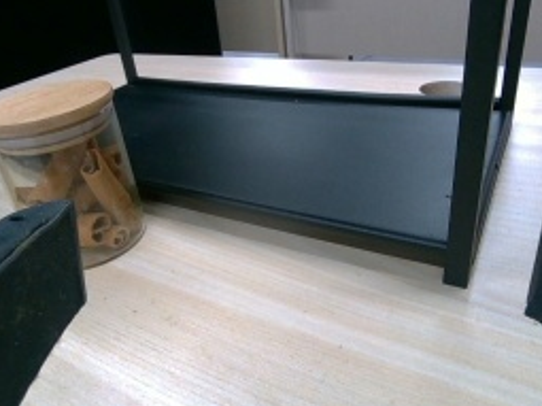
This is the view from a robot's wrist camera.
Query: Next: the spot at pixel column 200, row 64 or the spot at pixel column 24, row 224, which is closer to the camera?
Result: The spot at pixel column 24, row 224, it seems.
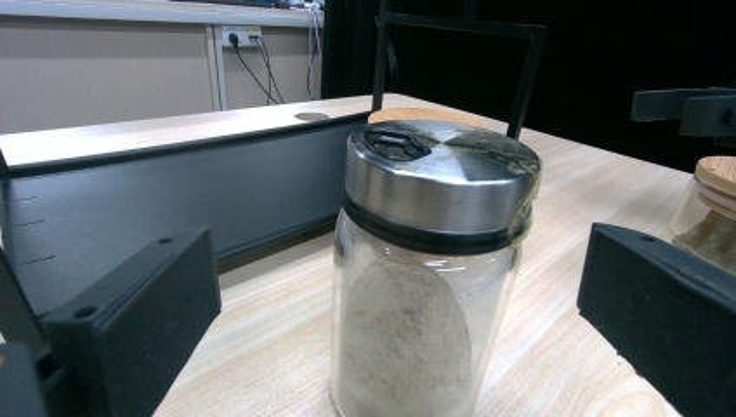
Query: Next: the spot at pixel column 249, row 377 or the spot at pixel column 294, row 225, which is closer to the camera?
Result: The spot at pixel column 249, row 377, it seems.
